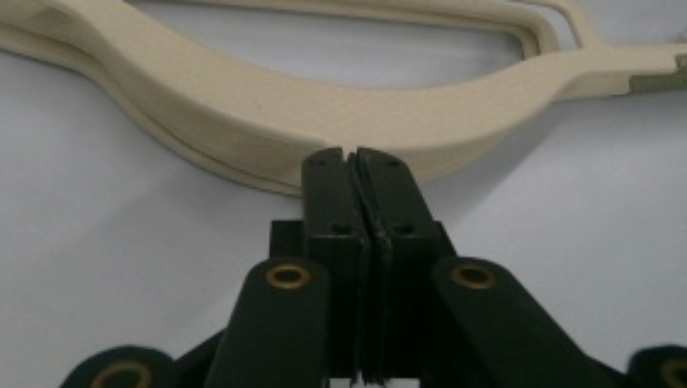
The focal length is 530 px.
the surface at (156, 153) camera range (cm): 13.9
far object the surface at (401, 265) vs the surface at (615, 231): surface at (615, 231)
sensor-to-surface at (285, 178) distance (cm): 13.5
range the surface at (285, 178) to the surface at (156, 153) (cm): 3.7
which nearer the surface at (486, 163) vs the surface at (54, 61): surface at (54, 61)
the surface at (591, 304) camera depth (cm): 15.1
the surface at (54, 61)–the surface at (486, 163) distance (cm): 12.9
